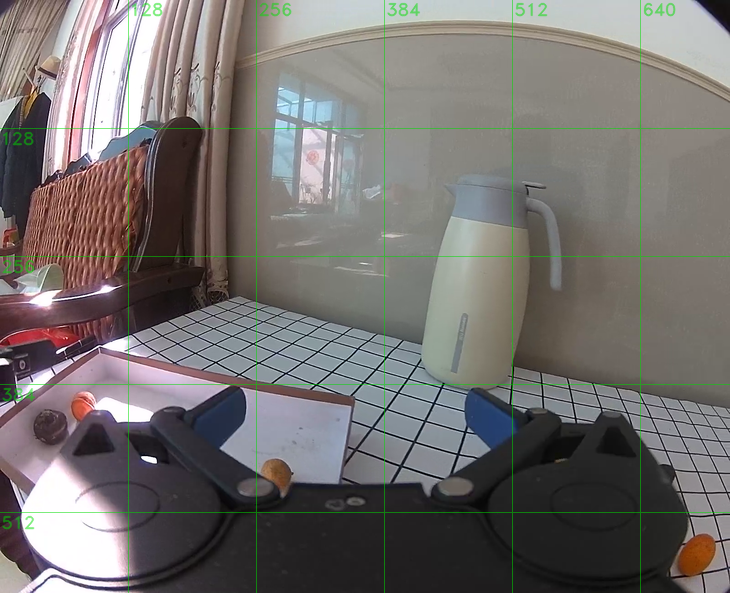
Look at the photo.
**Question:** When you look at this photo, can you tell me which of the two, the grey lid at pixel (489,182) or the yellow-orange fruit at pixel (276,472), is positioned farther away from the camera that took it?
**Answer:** the grey lid

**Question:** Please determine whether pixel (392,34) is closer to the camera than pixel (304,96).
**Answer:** yes

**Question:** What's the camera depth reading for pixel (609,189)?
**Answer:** 0.382 m

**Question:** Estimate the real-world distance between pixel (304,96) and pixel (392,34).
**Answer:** 0.210 m

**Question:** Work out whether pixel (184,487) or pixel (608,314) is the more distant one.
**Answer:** pixel (608,314)

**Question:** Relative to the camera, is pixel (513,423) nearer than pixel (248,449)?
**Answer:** yes

